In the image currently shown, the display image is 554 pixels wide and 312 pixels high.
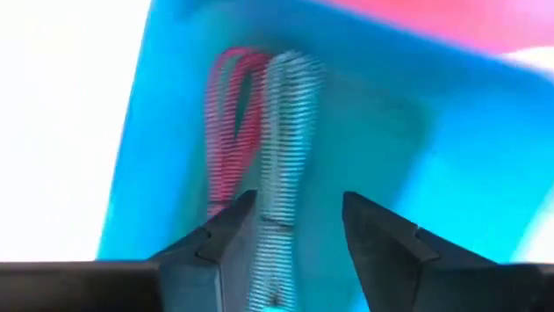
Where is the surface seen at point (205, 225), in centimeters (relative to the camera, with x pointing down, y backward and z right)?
(1.8, -7.6, -1.9)

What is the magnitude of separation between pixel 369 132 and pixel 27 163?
19.5 centimetres

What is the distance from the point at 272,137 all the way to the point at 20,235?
175 mm

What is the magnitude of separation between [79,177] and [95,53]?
2.81 inches

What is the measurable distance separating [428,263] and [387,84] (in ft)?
0.30

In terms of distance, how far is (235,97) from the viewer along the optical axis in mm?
136

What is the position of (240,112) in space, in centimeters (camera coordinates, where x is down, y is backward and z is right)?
(-2.1, -13.7, -1.8)

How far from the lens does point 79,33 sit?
14.9 cm

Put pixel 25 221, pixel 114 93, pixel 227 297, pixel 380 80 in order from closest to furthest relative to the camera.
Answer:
pixel 227 297 < pixel 380 80 < pixel 114 93 < pixel 25 221

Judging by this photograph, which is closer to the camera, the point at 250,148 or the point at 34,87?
the point at 250,148

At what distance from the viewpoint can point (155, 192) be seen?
15.2 centimetres

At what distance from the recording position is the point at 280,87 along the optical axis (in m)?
0.13

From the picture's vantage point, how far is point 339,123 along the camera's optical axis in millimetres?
136

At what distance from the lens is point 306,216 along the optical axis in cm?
14.6

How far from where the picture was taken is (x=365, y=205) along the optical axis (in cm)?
9.1

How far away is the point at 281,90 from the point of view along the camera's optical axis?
0.13 meters

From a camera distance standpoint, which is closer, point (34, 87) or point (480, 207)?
point (480, 207)
